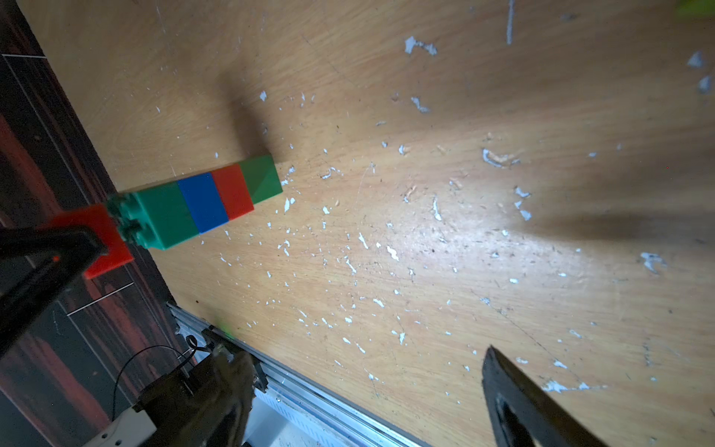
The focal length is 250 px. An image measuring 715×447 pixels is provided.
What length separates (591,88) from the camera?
0.091 metres

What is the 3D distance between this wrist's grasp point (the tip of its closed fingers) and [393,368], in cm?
14.6

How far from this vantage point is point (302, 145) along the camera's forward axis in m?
0.180

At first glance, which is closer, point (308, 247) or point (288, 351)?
point (308, 247)

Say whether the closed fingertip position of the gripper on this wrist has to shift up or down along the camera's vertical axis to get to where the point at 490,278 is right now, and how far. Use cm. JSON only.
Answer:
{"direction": "up", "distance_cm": 2.1}

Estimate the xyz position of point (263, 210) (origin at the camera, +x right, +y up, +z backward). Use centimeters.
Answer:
(-9.5, 1.0, -24.1)

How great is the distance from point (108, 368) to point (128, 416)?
394 mm

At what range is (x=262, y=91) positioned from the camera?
0.597ft

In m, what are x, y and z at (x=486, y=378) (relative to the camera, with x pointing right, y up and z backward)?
(0.047, -0.055, -0.094)

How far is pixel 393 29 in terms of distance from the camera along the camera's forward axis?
0.119m

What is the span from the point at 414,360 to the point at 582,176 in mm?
163

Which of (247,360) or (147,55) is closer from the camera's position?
(247,360)

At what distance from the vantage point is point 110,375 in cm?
59.7

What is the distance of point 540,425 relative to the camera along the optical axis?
0.065 m

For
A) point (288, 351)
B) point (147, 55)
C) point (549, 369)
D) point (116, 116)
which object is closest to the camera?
point (549, 369)

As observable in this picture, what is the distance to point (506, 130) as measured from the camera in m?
0.110

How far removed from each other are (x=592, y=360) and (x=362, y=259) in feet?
0.450

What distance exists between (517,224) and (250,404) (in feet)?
0.451

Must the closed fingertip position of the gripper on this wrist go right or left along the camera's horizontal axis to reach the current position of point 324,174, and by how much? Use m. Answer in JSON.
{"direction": "left", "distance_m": 0.028}

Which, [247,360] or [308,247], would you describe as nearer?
[247,360]

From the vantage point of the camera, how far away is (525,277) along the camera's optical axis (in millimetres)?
129

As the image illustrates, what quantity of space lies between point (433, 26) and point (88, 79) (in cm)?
51.6

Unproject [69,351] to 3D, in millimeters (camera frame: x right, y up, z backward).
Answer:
(-635, -261, -541)

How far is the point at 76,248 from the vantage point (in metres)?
0.116

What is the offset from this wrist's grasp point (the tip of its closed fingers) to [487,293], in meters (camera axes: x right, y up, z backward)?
(0.072, 0.012, -0.049)

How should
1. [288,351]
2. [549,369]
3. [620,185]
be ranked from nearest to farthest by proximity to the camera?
[620,185], [549,369], [288,351]

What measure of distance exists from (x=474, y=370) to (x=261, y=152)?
0.222m
